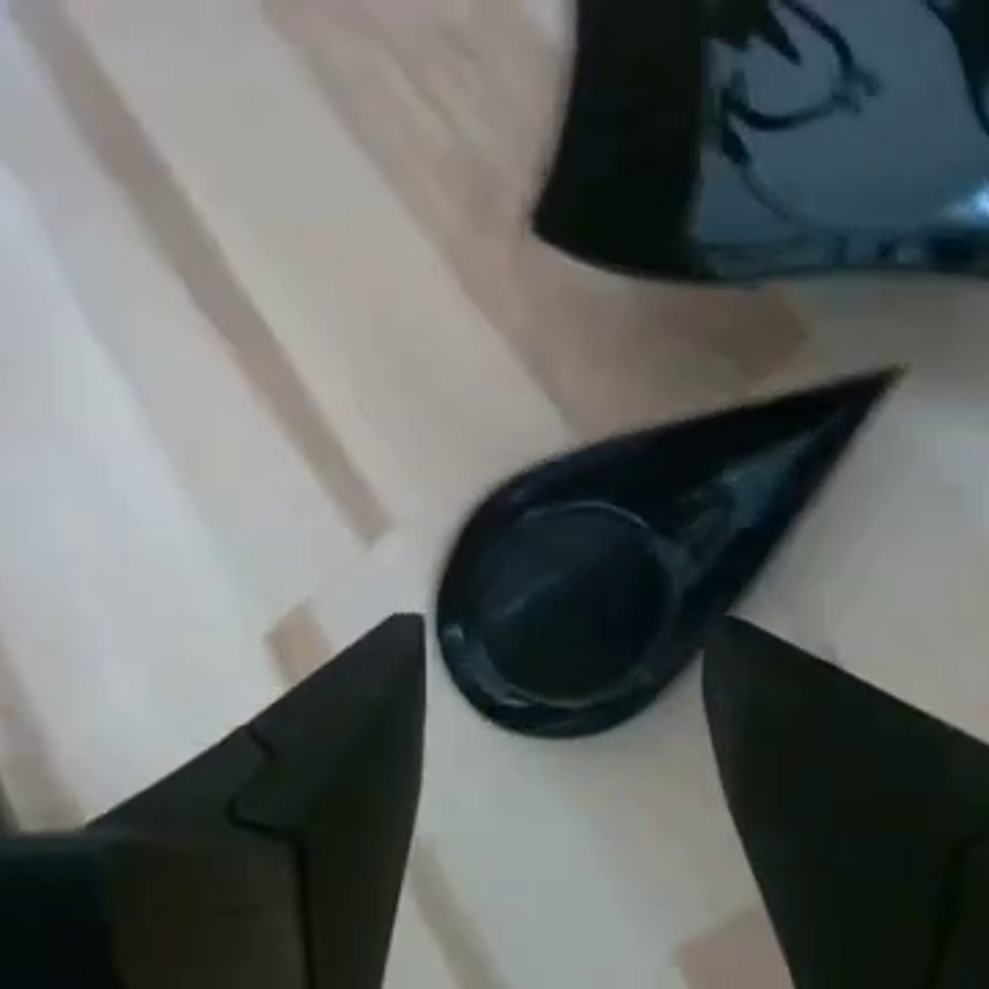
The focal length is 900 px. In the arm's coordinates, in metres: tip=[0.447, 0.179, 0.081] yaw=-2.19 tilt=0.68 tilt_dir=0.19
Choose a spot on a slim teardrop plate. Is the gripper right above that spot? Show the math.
Slim teardrop plate: at (619, 561)
Where the gripper would land: (694, 631)
Gap right in the image ≈ -0.012 m
Gap up in the image ≈ 0.012 m
Image right, in the arm's axes = (cos(yaw), sin(yaw)) = (cos(-2.19), sin(-2.19)) = (-0.580, -0.814)
Image up, in the arm's axes = (-sin(yaw), cos(yaw)) = (0.814, -0.580)
Move = gap right × image right + gap up × image up = -0.012 × (-0.580, -0.814) + 0.012 × (0.814, -0.580) = (0.017, 0.003) m
Target = tip + move = (0.447, 0.179) + (0.017, 0.003) = (0.464, 0.182) m
Distance to move = √(0.017² + 0.003²) = 0.017 m
Lined up (within 0.02 m)? 0.017 < 0.02, so yes
